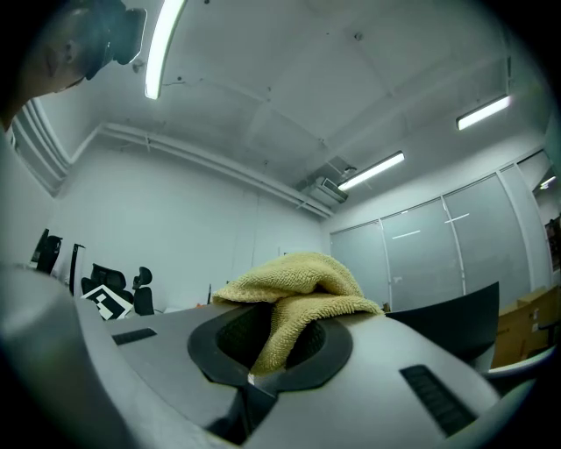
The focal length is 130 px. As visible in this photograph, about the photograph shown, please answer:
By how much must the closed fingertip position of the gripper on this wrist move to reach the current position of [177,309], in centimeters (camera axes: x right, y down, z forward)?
(-128.2, 101.2, 115.0)

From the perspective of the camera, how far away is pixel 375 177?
2.36m

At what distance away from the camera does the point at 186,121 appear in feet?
5.20

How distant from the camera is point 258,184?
7.137 ft

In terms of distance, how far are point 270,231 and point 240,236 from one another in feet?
1.90

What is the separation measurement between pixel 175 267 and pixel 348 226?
318.1 cm

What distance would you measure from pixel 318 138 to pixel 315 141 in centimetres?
16.6

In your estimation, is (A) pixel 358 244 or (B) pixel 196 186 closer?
(B) pixel 196 186

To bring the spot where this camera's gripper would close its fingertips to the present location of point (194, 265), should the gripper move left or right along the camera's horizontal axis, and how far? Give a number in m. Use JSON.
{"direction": "left", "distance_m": 1.148}

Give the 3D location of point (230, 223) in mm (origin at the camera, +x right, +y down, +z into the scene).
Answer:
(-793, -29, 2050)

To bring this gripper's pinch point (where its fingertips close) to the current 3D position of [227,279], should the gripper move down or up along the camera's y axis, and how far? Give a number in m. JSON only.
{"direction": "down", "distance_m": 0.735}

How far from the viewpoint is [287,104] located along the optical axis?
5.265ft

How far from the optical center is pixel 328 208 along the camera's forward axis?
3236 mm

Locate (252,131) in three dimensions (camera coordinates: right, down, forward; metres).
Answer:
(-0.426, -1.459, 1.782)

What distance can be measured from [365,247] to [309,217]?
146.3 cm

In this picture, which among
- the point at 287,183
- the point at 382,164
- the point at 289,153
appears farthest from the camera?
the point at 287,183

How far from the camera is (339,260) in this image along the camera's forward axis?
8.857 feet

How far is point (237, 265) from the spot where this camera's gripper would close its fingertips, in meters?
2.00

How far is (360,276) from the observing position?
7.258ft

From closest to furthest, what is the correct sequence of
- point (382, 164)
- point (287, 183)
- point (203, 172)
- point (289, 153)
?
point (382, 164) → point (203, 172) → point (289, 153) → point (287, 183)

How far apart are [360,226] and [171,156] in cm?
377.2

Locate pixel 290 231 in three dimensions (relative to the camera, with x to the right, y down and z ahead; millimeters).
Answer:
(230, 126, 2726)

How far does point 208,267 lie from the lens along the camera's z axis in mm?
1673

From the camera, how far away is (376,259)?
2057 millimetres

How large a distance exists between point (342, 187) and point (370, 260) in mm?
1447

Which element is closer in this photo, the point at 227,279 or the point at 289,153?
the point at 227,279

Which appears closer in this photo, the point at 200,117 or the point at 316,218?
the point at 200,117
